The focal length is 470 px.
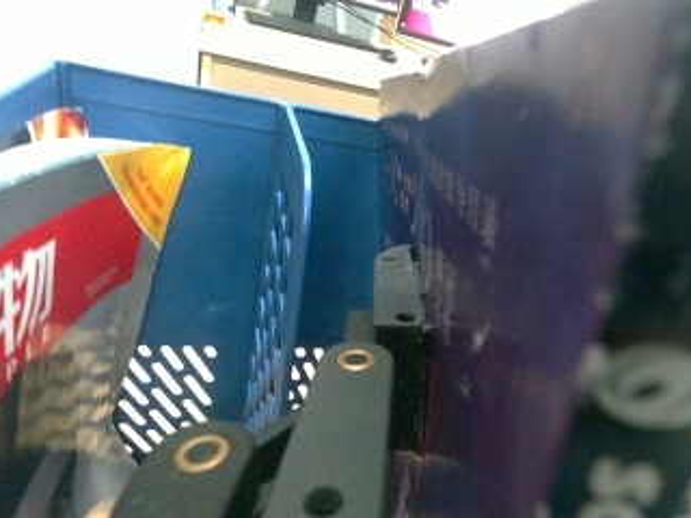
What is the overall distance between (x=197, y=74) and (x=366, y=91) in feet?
1.525

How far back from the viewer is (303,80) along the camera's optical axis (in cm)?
134.1

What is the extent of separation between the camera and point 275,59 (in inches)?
50.36

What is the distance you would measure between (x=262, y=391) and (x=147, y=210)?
0.089 metres

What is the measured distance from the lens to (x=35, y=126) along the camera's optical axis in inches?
6.22

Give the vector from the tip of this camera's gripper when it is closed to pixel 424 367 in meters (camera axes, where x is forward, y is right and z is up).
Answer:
(-0.023, -0.004, -0.014)

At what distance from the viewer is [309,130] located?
20.7 centimetres

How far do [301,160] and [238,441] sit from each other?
101mm

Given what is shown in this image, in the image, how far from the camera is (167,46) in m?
1.213

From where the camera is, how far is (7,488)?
14.8cm

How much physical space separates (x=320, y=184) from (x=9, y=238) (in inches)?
4.89

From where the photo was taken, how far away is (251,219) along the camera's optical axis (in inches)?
8.79

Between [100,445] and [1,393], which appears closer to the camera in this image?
[1,393]

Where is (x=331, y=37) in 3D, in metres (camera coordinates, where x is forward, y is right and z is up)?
(1.558, -0.045, 0.735)

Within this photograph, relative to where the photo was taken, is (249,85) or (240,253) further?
(249,85)

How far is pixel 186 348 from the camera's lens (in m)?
0.256

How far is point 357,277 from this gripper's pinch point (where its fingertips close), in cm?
14.1

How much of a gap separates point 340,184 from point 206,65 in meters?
1.221

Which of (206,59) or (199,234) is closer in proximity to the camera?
(199,234)

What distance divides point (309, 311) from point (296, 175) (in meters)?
0.121

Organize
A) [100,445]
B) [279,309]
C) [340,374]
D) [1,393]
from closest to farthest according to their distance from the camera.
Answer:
[340,374] < [1,393] < [279,309] < [100,445]

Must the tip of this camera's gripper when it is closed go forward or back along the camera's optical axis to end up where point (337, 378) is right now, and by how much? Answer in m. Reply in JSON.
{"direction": "back", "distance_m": 0.040}

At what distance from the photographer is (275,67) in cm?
130.8

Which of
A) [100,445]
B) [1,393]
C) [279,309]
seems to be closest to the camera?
[1,393]

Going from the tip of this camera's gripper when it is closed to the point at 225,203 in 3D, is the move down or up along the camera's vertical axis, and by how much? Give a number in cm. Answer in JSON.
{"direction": "up", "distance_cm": 3.2}

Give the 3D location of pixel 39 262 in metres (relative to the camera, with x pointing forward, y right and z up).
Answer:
(0.141, -0.087, -0.001)

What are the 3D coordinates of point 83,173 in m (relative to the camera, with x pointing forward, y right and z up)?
(0.152, -0.081, 0.027)
